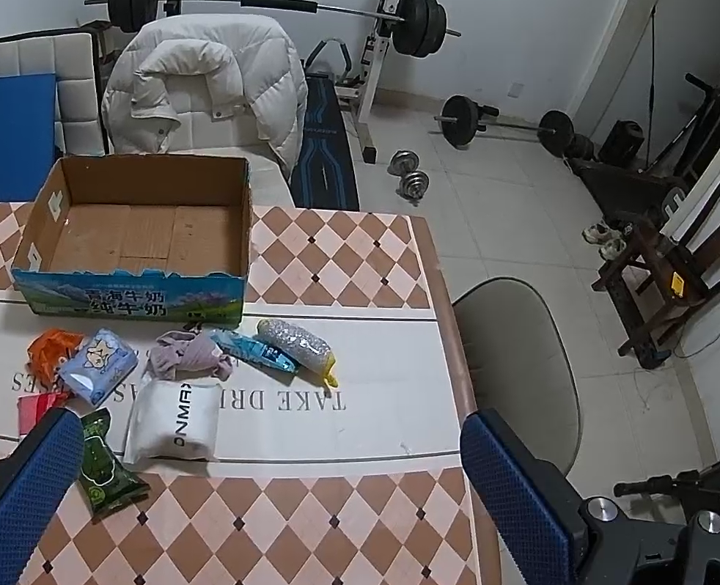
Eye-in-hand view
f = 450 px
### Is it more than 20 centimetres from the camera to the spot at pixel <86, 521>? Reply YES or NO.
YES.

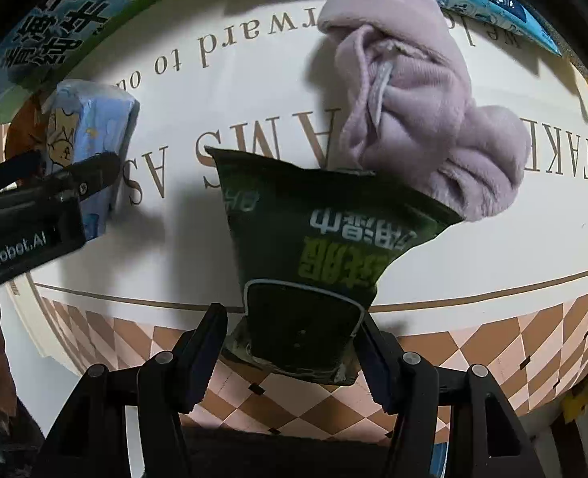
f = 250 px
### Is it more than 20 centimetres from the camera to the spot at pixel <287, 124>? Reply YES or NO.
NO.

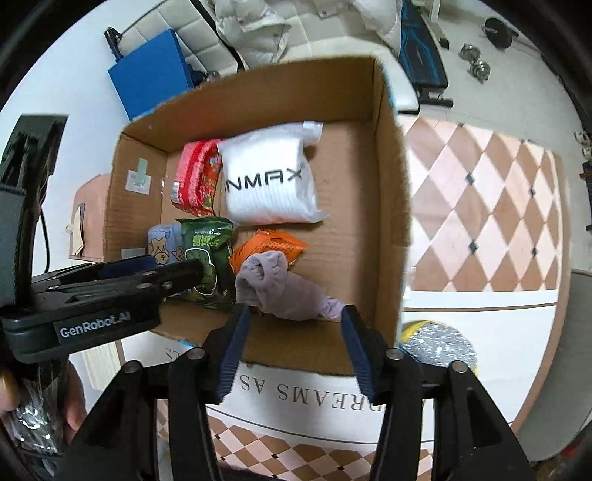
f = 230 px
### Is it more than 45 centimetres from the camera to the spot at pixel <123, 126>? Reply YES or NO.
YES.

